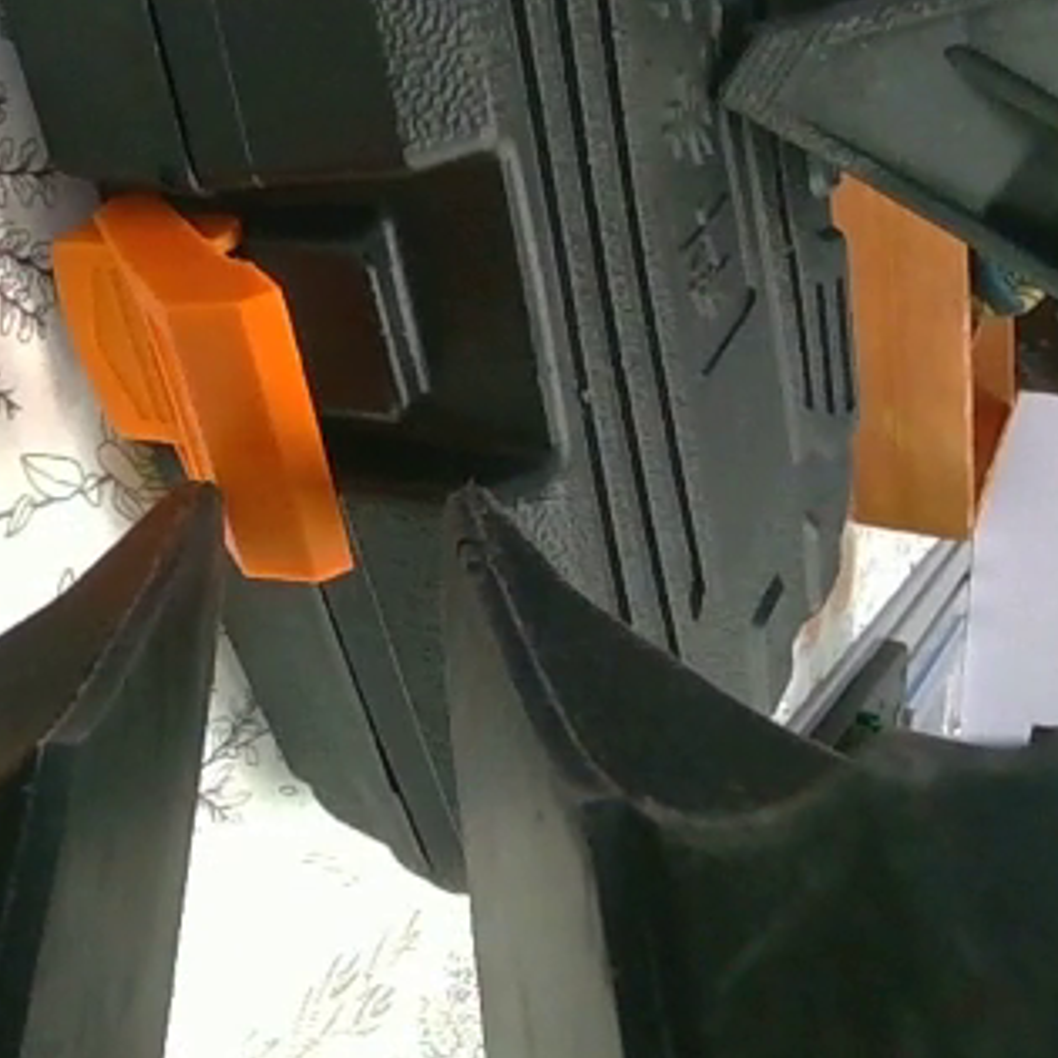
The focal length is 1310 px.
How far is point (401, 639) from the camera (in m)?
0.181
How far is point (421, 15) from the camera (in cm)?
13.6
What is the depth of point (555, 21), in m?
0.157
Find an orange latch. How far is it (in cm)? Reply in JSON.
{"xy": [183, 327], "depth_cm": 14.7}
